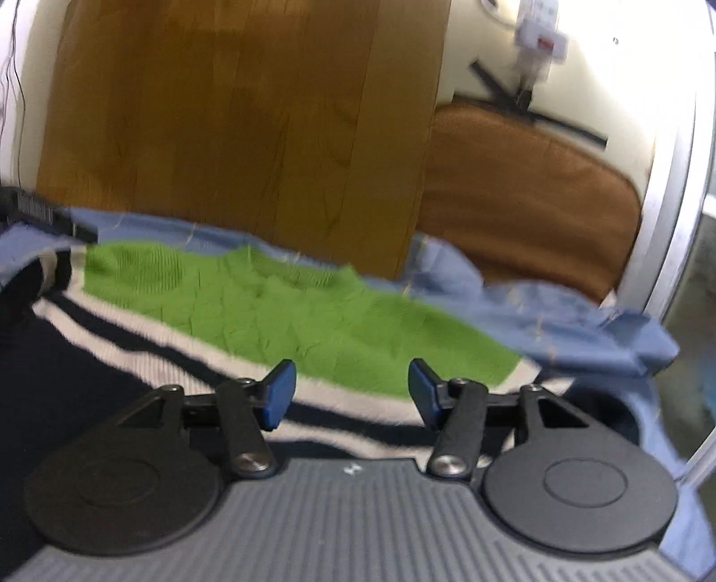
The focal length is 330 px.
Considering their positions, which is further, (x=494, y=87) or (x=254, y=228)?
(x=254, y=228)

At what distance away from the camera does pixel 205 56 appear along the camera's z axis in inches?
13.01

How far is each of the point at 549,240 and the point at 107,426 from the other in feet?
1.35

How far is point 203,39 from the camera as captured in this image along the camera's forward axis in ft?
1.05

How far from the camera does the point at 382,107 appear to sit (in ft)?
1.06

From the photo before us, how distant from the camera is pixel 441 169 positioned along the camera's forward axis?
1.096ft

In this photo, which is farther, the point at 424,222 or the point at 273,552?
the point at 424,222

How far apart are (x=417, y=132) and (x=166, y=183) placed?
342 millimetres

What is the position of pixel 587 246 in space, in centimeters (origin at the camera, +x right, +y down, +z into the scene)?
(28.6, -5.9, 33.6)

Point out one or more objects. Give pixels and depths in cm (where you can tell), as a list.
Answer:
- sweater (291,309)
- brown cushion (528,193): 32.5 cm

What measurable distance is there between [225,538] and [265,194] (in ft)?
1.28

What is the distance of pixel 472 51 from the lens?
0.29 m

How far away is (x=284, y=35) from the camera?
0.31 meters

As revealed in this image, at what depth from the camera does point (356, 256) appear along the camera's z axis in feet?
1.26

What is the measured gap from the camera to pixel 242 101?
0.35 m

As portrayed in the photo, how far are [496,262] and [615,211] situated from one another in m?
0.18

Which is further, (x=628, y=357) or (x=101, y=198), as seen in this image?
(x=101, y=198)

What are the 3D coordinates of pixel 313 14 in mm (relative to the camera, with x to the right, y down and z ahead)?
(-51, -337, 294)
